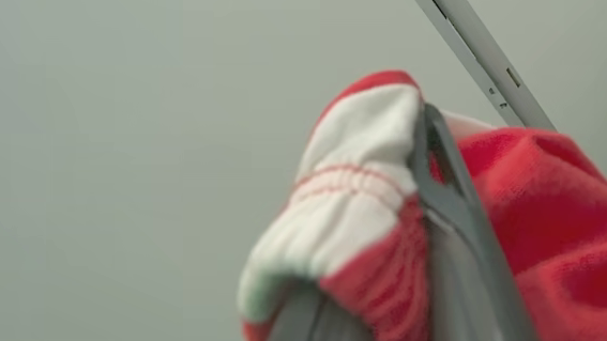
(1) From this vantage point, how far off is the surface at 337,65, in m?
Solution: 0.626 m
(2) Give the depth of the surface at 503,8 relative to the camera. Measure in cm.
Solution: 76.5 cm
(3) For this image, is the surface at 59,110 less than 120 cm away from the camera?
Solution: yes
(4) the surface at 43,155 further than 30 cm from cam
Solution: yes
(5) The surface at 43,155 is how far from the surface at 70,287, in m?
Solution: 0.112 m
